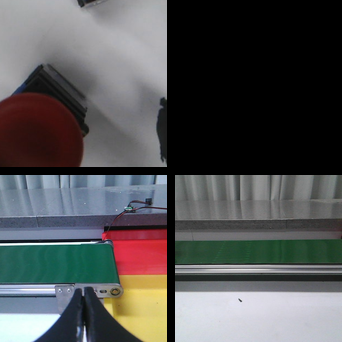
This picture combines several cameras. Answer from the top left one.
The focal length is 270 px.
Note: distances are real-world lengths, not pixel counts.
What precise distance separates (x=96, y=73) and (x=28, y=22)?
2.06 inches

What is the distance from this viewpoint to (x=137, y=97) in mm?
171

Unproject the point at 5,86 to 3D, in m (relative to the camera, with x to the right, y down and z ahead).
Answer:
(-0.049, 0.002, 0.169)

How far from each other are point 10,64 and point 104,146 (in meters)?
0.08

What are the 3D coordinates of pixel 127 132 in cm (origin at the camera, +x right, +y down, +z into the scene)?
(2.8, 3.1, 17.5)

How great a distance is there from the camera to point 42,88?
135 millimetres

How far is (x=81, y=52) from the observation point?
6.52 inches

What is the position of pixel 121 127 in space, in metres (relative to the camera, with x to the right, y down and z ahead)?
(0.024, 0.027, 0.174)

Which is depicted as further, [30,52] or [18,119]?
[30,52]

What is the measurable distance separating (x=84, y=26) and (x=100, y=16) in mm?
11

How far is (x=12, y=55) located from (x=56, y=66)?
0.03 m

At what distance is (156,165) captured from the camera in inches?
7.04

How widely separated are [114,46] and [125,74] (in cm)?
1.9

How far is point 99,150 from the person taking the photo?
0.18m

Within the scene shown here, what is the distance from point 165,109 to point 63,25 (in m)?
0.08

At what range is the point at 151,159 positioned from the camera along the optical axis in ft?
0.58

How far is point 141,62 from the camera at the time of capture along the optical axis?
16.7 cm

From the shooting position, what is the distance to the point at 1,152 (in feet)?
0.32

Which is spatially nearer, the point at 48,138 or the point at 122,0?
the point at 48,138

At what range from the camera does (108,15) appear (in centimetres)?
16.1

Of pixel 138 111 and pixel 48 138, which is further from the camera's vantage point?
pixel 138 111
